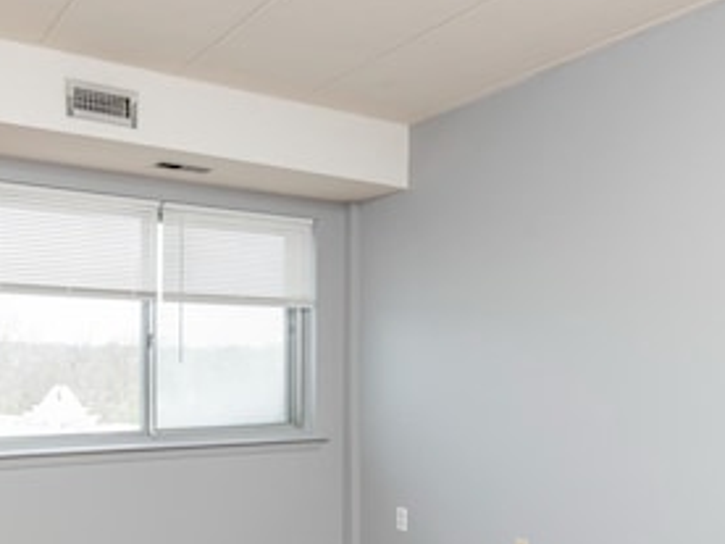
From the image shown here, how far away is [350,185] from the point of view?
3982 mm

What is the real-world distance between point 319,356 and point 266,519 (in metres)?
0.93

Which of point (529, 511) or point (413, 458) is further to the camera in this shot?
point (413, 458)

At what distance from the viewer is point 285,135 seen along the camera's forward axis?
3.63m

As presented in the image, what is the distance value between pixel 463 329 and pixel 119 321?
1651 mm

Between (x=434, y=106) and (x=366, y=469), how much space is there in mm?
1937

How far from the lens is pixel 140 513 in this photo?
11.6 ft

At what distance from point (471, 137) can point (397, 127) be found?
1.52 ft

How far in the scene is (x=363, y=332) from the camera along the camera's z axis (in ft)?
14.2

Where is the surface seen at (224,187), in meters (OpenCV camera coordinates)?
(-0.72, -0.42, 3.95)

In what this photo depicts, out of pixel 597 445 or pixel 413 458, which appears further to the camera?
pixel 413 458

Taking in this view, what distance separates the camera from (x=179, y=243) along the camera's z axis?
12.6 feet

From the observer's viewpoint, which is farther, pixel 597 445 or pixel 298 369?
pixel 298 369

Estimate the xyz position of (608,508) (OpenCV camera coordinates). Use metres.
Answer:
(0.93, 0.92, 3.03)

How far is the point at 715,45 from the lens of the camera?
9.37 ft

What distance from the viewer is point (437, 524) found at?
12.3ft

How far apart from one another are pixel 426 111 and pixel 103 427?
7.17ft

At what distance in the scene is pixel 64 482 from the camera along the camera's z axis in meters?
3.33

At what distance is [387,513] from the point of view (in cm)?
405

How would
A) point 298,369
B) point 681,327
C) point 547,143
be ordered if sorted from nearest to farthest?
point 681,327 < point 547,143 < point 298,369

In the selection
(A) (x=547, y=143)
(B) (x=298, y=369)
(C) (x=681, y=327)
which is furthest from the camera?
(B) (x=298, y=369)

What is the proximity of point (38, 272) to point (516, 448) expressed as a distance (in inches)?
89.3

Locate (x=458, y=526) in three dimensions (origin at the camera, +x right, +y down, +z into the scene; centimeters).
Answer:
(44, 121, 364)
